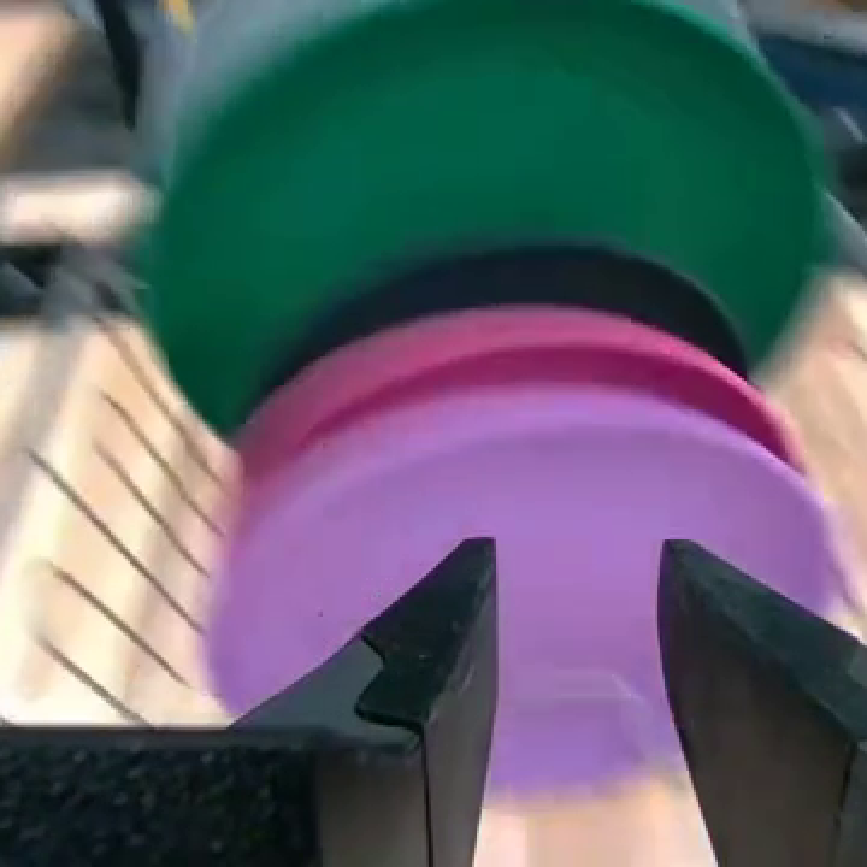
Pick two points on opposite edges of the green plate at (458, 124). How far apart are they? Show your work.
Actual size ≈ 21.0 cm
Edge pixels: (148, 239), (814, 151)
Apparent size = √((814 - 148)² + (239 - 151)²) = 672 px
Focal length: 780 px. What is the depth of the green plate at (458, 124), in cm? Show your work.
Depth = focal length · actual size / apparent size = 780 · 21.0 / 672 = 24.4 cm
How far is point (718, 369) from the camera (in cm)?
20.5
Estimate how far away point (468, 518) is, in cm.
18.6
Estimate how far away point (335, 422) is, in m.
0.202
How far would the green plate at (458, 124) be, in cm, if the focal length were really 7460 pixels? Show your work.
Depth = focal length · actual size / apparent size = 7460 · 21.0 / 672 = 233.1 cm
